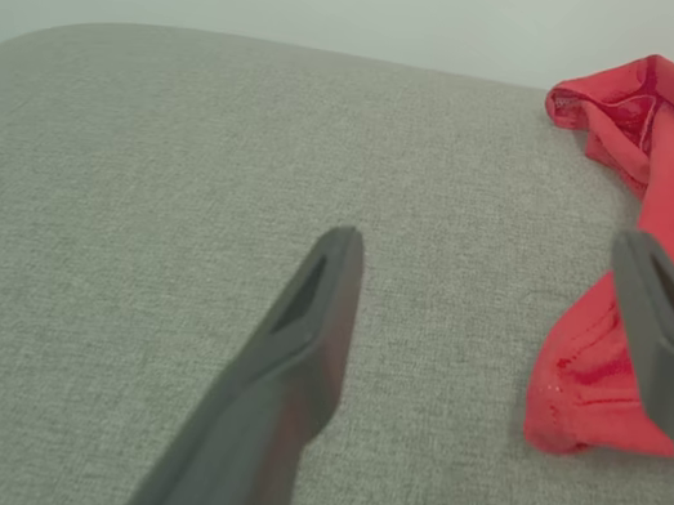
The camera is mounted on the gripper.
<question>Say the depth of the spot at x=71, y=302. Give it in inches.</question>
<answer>Roughly 10 in.</answer>
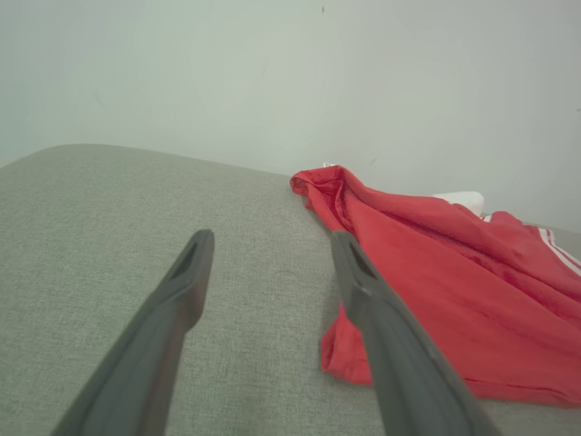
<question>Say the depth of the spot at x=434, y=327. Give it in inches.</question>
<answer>Roughly 9 in.</answer>
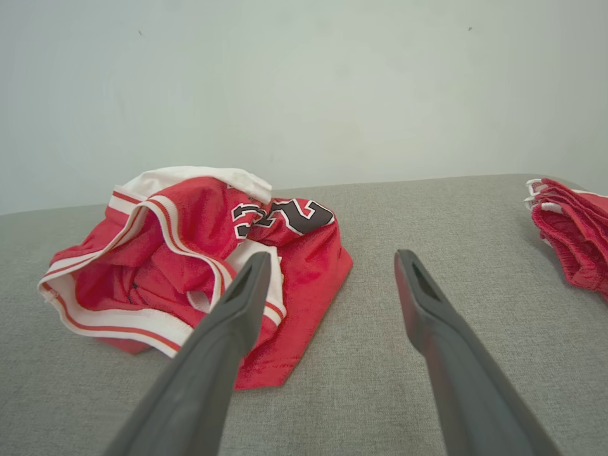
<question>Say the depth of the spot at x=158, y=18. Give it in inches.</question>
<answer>Roughly 23 in.</answer>
